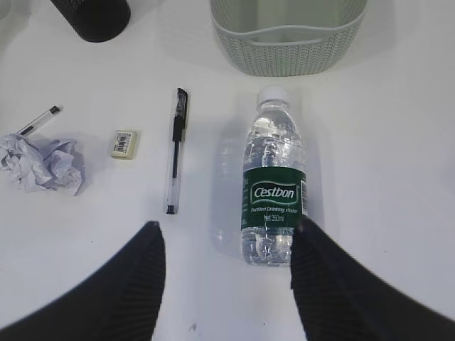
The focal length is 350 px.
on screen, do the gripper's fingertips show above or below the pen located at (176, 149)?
below
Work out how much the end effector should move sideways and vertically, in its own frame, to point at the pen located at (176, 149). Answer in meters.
left 0.050 meters, then down 0.081 meters
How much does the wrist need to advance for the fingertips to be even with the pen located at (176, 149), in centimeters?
about 26.2 centimeters
